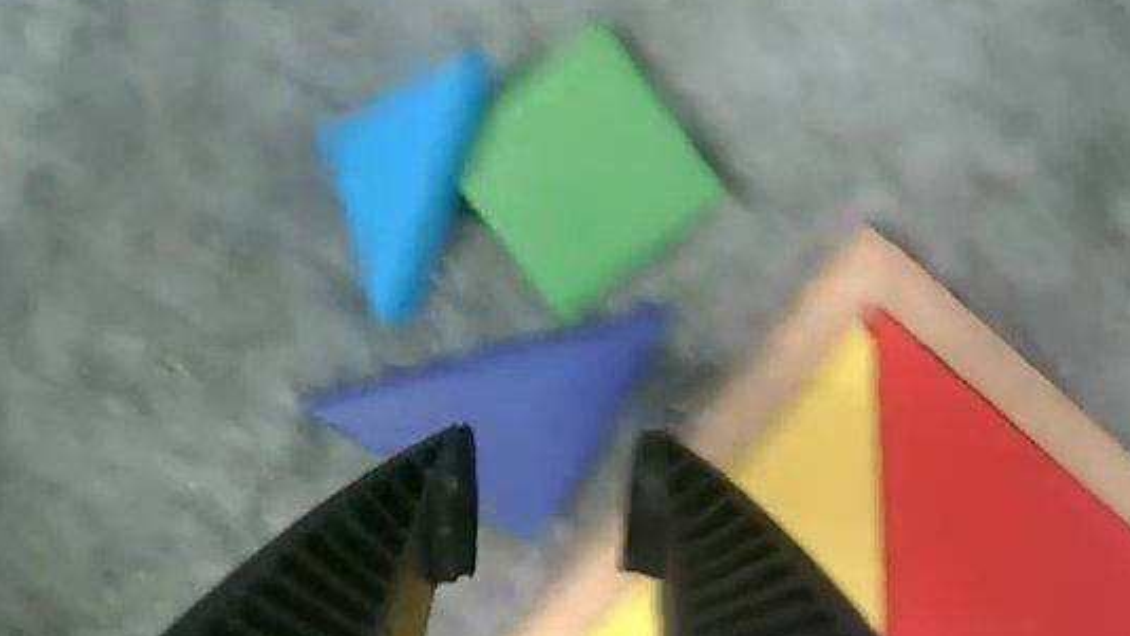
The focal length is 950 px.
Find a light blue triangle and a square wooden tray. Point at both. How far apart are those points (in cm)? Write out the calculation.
Light blue triangle: at (402, 174), depth ≈ 15.6 cm
Square wooden tray: at (784, 334), depth ≈ 16.8 cm
Offset in the image plane ≈ 7.1 cm
Depth offset = 16.8 - 15.6 = 1.2 cm
Total distance = √(offset in the image plane² + depth offset²) = √(7.1² + 1.2²) = 7.2 cm
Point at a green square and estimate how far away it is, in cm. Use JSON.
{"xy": [588, 170], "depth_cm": 16.1}
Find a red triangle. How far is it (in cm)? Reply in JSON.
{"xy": [1004, 520], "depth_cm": 17.5}
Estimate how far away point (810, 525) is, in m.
0.17
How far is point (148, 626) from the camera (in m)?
0.18
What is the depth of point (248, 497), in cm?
17.4
